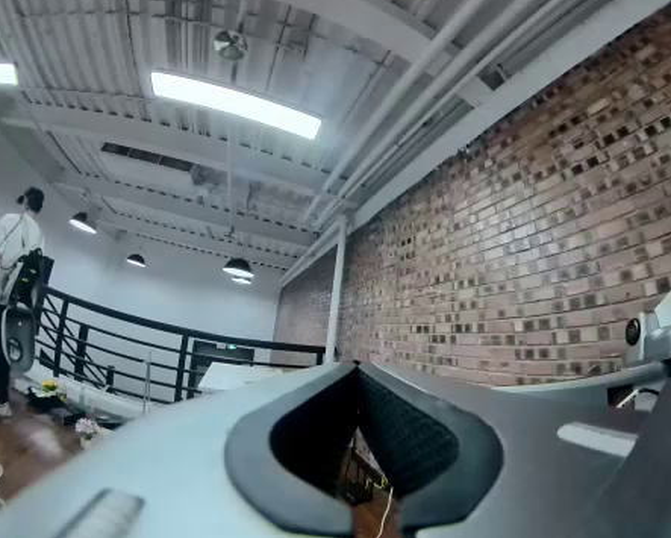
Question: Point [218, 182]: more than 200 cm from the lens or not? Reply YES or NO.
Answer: YES.

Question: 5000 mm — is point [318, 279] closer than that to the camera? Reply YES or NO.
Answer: YES.

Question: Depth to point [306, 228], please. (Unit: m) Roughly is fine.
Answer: 4.34

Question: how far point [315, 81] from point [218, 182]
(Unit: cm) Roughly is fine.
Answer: 199

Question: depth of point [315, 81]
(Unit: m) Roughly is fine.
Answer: 1.50

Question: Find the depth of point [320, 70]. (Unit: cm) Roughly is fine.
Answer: 140

